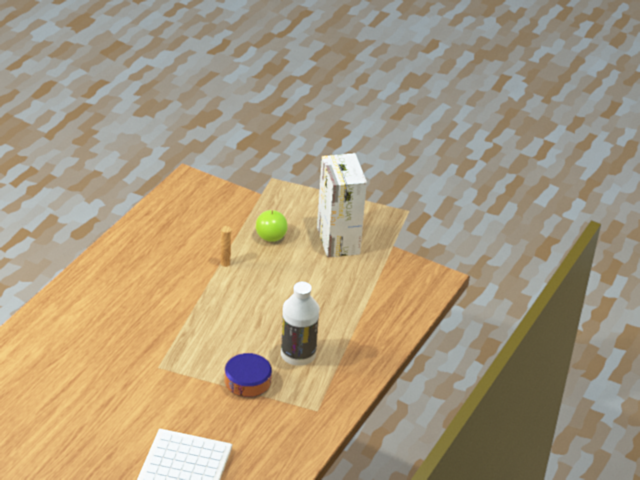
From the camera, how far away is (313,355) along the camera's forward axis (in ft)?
8.934

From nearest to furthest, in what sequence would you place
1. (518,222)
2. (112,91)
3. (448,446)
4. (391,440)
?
(448,446) → (391,440) → (518,222) → (112,91)

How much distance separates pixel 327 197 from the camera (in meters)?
2.906

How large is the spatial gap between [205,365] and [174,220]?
1.401 ft

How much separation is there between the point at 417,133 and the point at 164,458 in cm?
214.4

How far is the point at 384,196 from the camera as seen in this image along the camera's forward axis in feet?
13.810

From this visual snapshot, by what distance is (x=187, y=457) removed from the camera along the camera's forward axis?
2509 mm

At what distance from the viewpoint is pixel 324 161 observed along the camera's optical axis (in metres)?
2.905

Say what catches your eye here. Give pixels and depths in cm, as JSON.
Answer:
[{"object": "cylinder", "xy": [225, 246], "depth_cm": 289.0}, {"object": "bottle", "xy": [300, 326], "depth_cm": 265.8}]

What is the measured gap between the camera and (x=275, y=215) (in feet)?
9.721

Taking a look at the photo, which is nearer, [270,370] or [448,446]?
[448,446]

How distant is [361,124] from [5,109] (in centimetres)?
106.4

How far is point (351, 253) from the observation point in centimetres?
296.8

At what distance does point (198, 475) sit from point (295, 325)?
0.338 metres

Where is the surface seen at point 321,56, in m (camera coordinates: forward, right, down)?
(4.762, 0.005, -0.587)

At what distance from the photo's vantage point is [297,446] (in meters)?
2.565

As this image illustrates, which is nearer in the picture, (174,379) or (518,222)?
(174,379)

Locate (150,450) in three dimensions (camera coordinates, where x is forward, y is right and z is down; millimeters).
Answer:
(2523, -287, 357)
